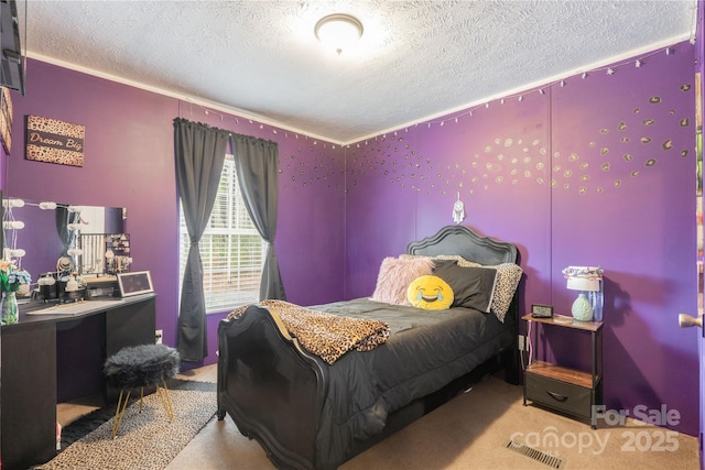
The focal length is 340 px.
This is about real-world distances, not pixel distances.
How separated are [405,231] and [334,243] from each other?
3.43 feet

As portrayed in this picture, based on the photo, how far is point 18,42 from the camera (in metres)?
1.24

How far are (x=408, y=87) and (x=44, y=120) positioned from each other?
2.81 m

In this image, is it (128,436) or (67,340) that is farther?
(67,340)

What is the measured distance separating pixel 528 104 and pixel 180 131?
3.10 metres

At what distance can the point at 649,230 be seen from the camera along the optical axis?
2348 millimetres

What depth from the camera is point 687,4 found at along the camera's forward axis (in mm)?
1923

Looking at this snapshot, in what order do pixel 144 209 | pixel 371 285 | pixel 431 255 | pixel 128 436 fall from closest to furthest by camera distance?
pixel 128 436, pixel 144 209, pixel 431 255, pixel 371 285

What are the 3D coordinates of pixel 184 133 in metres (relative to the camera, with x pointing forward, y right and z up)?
(3.12, -1.53, 0.93)

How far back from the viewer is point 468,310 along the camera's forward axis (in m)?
2.65

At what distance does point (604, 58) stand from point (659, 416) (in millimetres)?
2542

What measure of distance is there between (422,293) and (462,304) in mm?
330

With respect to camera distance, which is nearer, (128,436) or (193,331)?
(128,436)

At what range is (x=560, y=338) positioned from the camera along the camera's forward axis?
2725 mm

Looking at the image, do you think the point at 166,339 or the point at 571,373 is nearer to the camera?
the point at 571,373

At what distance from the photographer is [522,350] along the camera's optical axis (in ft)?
9.58

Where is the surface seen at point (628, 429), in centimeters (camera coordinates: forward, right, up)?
(226, 182, -129)

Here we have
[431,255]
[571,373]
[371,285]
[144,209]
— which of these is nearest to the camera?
[571,373]

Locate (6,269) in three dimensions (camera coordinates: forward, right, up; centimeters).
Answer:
(174, -177, -17)

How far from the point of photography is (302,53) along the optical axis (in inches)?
95.3

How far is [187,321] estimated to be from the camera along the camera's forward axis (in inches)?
123

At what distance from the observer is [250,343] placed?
204 centimetres

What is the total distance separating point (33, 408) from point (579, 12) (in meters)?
3.79
